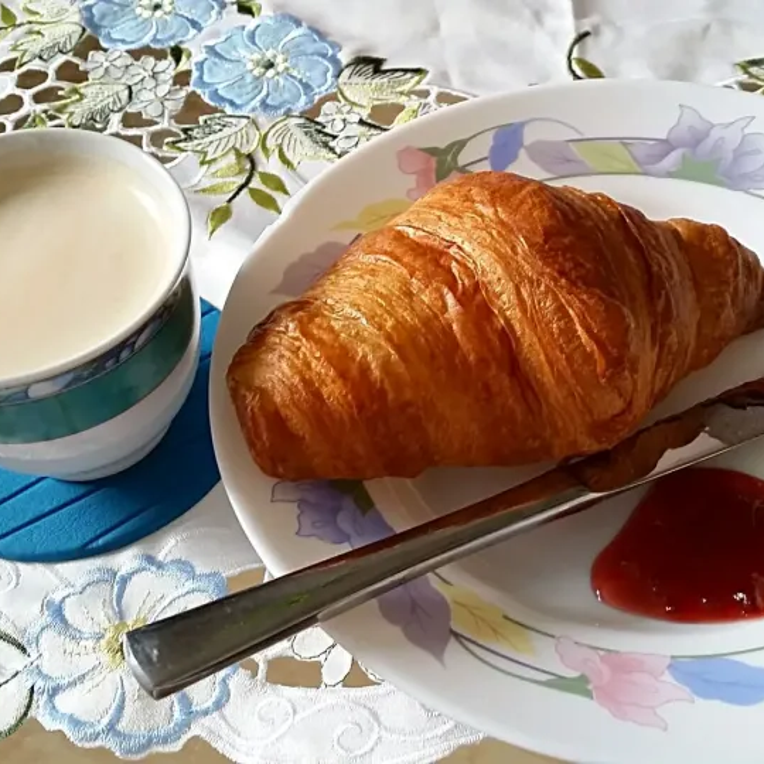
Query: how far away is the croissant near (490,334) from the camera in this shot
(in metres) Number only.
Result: 0.376
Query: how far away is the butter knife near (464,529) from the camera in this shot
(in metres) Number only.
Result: 0.362
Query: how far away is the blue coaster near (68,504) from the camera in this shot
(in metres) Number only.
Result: 0.394
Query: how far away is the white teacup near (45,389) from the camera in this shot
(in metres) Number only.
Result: 0.350
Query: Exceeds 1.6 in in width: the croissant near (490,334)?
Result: yes
